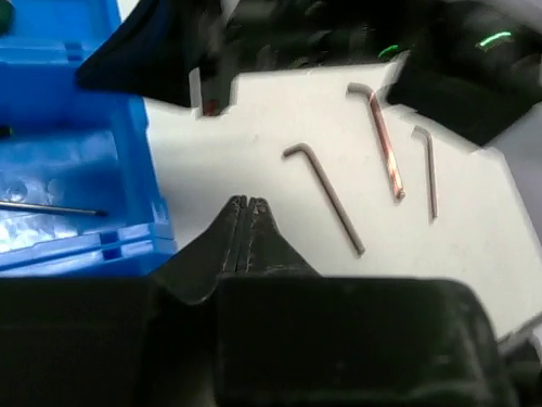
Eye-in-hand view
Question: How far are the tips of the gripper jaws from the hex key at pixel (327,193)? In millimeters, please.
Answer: 409 millimeters

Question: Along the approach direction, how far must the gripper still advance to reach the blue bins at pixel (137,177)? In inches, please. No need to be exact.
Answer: 6 inches

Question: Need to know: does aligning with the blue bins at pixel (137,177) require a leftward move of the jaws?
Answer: Yep

